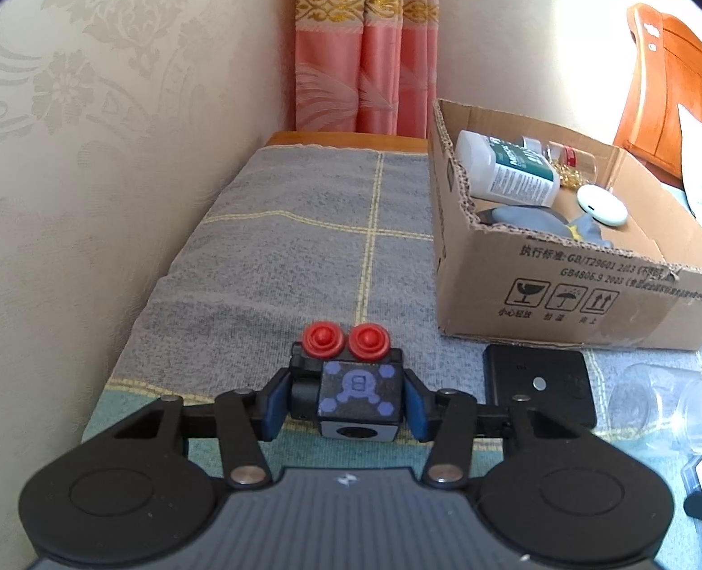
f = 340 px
[request] depth of pixel (219, 188)
I need it in inches.
[reply] 11.7 in
[request] How far back from the lens is the green label, in inches? Not visible? Then just say not visible.
[reply] 9.0 in
[request] Find the small black cube toy. Give the pixel, then the depth in inches. Not visible? Then just say not visible.
[reply] (358, 401), 4.9 in
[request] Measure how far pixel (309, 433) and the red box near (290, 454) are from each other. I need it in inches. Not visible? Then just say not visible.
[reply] not visible
[request] How far back from the lens is the cardboard box near (571, 295), in inches? Not visible? Then just say not visible.
[reply] 5.6 in
